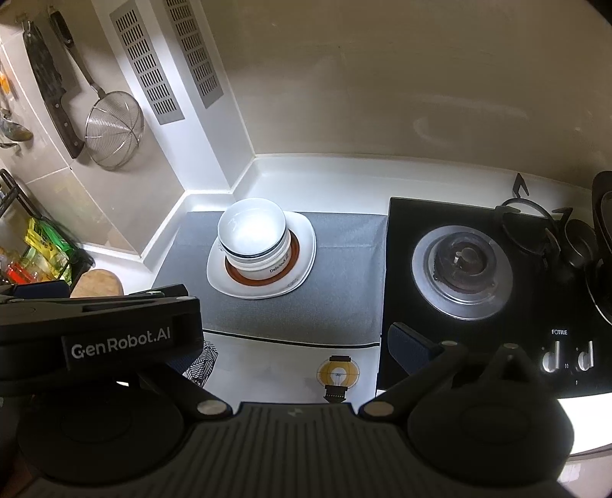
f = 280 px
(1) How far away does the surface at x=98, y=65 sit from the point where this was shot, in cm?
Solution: 36.3 cm.
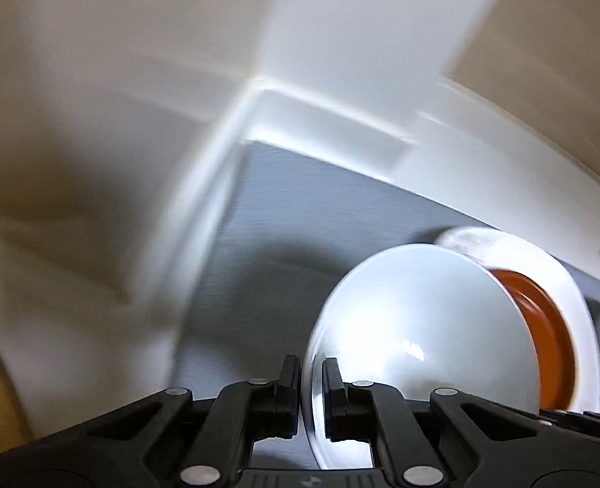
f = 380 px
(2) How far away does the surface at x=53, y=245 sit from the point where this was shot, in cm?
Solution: 21.5 cm.
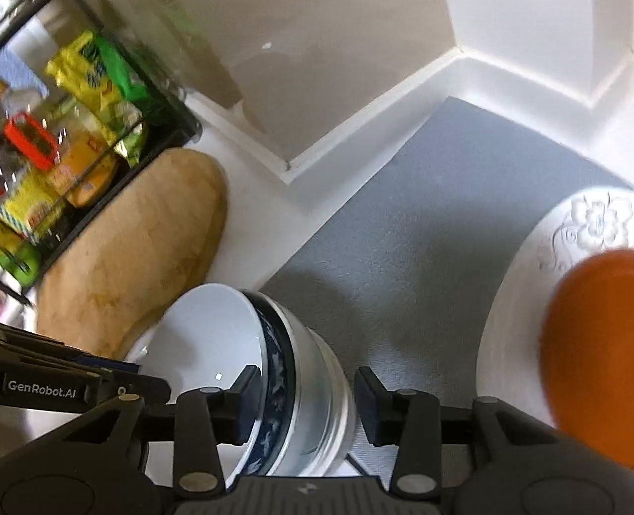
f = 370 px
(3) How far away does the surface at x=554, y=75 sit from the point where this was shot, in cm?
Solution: 24.9 cm.
